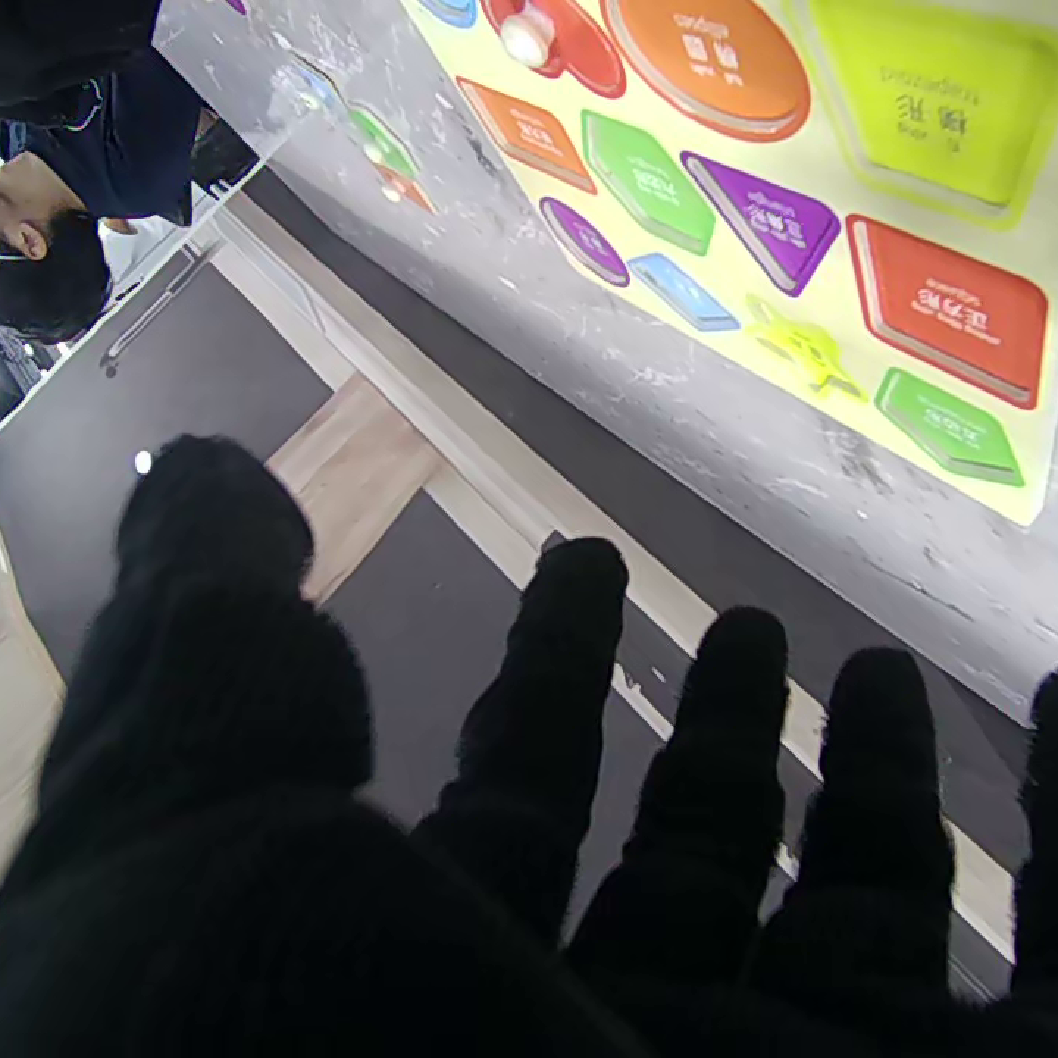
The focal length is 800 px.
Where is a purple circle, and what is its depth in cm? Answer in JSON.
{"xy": [575, 232], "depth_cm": 30.1}
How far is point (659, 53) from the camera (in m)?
0.181
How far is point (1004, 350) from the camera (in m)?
0.180
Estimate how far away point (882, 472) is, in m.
0.283
